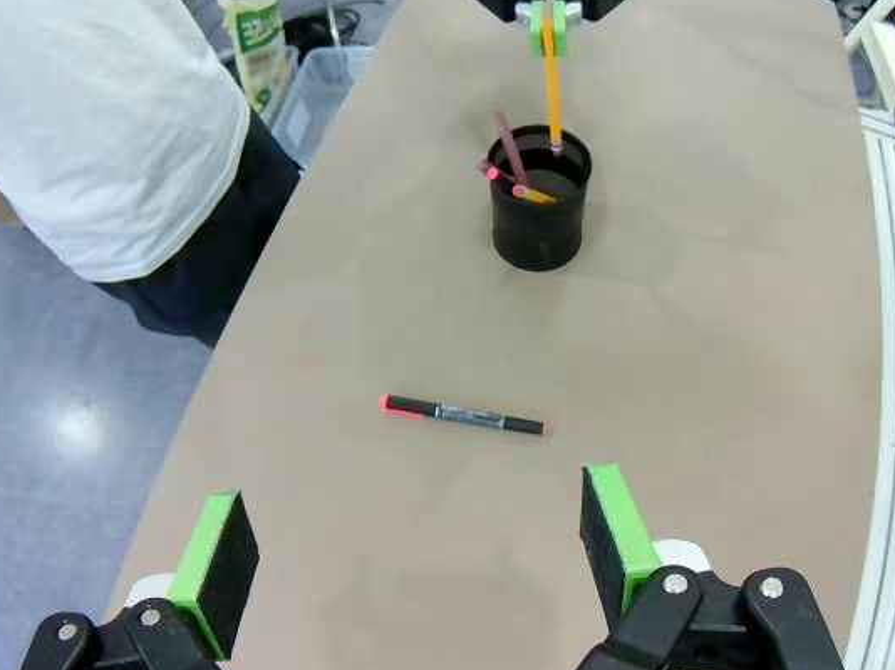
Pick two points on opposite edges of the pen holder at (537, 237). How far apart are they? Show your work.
True span ≈ 12.3 cm
Opposite edges: (527, 268), (547, 127)
Span in pixels = √((547 − 527)² + (268 − 127)²) = 142 px
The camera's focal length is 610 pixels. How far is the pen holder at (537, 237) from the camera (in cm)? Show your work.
Distance = focal length × true span ÷ span in pixels = 610 × 12.3 ÷ 142 = 52.8 cm
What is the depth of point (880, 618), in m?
0.439
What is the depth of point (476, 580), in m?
0.428
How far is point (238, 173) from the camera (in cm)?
86.9
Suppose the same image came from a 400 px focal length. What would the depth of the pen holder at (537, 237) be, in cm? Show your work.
Distance = focal length × true span ÷ span in pixels = 400 × 12.3 ÷ 142 = 34.6 cm
